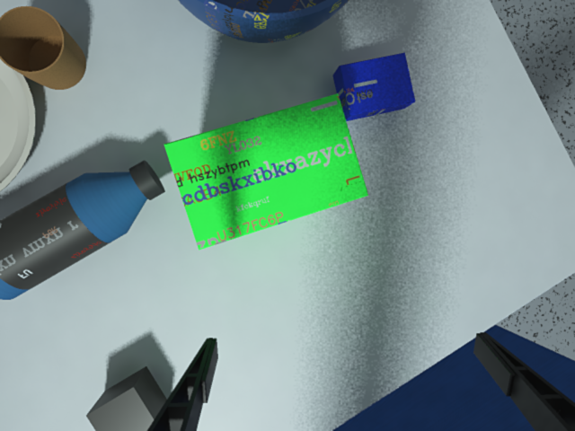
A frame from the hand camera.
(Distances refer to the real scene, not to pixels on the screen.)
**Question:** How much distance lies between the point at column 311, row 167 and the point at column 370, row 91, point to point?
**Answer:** 15 centimetres

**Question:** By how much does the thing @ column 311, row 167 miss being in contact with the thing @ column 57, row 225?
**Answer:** 3 centimetres

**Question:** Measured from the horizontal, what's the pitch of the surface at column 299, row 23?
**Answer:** 85°

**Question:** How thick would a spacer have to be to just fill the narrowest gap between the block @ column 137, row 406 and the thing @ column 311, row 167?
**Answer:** 13 centimetres

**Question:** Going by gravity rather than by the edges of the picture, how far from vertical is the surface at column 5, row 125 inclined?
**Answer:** 90°

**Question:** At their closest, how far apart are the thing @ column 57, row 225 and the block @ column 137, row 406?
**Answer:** 11 centimetres

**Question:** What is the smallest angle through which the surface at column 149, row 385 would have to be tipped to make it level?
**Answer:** 90°

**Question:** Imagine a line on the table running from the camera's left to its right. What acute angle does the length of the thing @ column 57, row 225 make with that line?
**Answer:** 31°

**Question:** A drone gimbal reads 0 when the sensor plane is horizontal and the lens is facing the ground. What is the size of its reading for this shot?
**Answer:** 7°

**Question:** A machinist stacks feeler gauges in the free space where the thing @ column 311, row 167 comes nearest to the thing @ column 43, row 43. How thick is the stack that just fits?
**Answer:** 12 centimetres

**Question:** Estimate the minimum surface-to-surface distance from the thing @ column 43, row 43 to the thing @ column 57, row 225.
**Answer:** 8 centimetres

